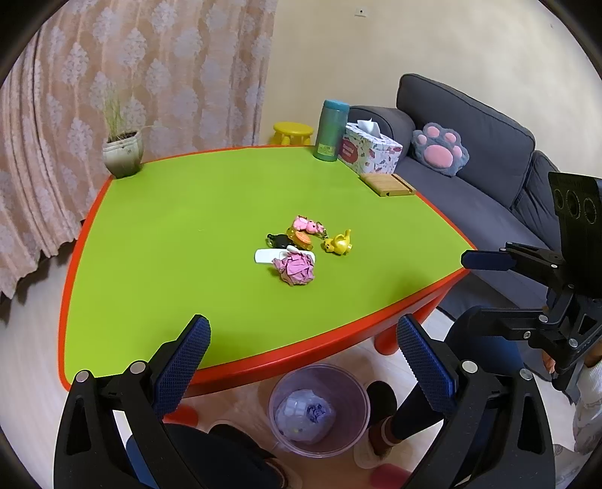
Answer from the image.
farther from viewpoint the plant pot at (123, 155) vs the crumpled pink paper ball at (294, 267): plant pot
larger camera distance the grey sofa at (470, 158) or the tissue box at (371, 149): grey sofa
nearer the camera, the surface at (458, 273) or the translucent purple trash bin at (318, 410): surface at (458, 273)
the green table at (169, 233) distance from lens (m): 0.288
3D dist the green table at (169, 233) to the tissue box at (371, 149) (m): 0.438
farther from lens, the yellow duck at (339, 243) or the wooden block at (388, 184): wooden block
the teal bottle at (331, 131) observed depth (m): 0.506
